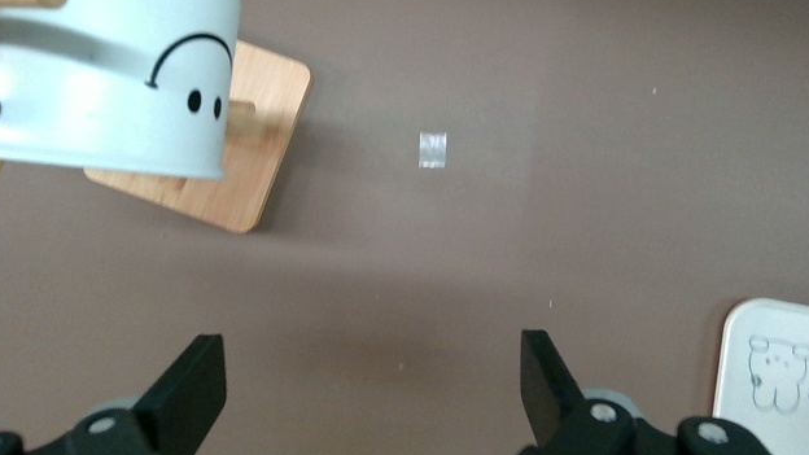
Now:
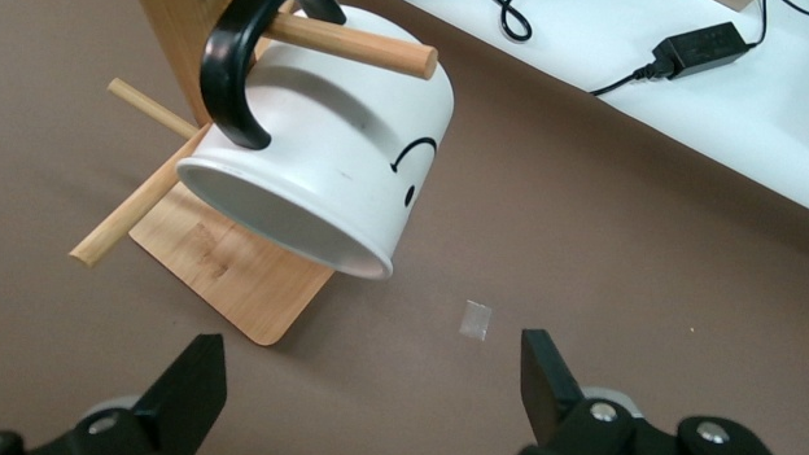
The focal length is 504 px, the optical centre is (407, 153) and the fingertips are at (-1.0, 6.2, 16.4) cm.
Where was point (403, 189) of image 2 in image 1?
[179, 100]
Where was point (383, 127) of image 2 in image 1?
[115, 49]
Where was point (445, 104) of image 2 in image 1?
out of view
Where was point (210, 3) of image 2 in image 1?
out of view
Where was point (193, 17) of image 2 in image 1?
out of view
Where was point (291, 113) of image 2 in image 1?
[11, 70]
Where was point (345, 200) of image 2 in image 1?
[107, 140]
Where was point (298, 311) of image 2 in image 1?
[265, 193]
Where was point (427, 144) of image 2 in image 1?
[194, 42]
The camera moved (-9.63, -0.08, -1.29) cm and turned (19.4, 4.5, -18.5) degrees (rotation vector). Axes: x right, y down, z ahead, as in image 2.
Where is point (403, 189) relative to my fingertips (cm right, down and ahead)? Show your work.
In image 1: (179, 100)
Lens distortion: small
With the camera's turn undone = (179, 100) rotated by (-19.4, -4.5, 18.5) degrees = (133, 191)
Shift in x = 133 - 403 = -270 px
Pixels from centre = 133 - 407 = -274 px
Depth = (focal length * move right - pixels from centre * move ahead) / shift = (504 * (-9.63) - (-274) * (-1.29)) / (-270) = (-4853.52 - 353.46) / (-270) = -5206.98 / (-270) = 19.3 cm
Right of the camera = (x - centre x) * depth / focal length = (403 - 407) * 19.3 / 504 = -0.2 cm
Down from the camera = (y - centre y) * depth / focal length = (189 - 153) * 19.3 / 504 = 1.4 cm
From the fingertips = (right, down, depth) - fingertips = (-0.2, 1.4, 19.3) - (-1.0, 6.2, 16.4) = (0.8, -4.8, 2.9) cm
Would the fingertips close on that exact spot? no
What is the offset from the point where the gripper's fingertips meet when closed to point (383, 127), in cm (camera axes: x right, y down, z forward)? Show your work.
In image 1: (115, 49)
Lens distortion: small
With the camera's turn undone = (115, 49) rotated by (-19.4, -4.5, 18.5) degrees = (96, 124)
Shift in x = 96 - 383 = -287 px
Pixels from centre = 96 - 407 = -311 px
Depth = (focal length * move right - pixels from centre * move ahead) / shift = (504 * (-9.63) - (-311) * (-1.29)) / (-287) = (-4853.52 - 401.19) / (-287) = -5254.71 / (-287) = 18.3 cm
Right of the camera = (x - centre x) * depth / focal length = (383 - 407) * 18.3 / 504 = -0.9 cm
Down from the camera = (y - centre y) * depth / focal length = (127 - 153) * 18.3 / 504 = -0.9 cm
From the fingertips = (right, down, depth) - fingertips = (-0.9, -0.9, 18.3) - (-1.0, 6.2, 16.4) = (0.1, -7.1, 1.9) cm
Would the fingertips close on that exact spot? no
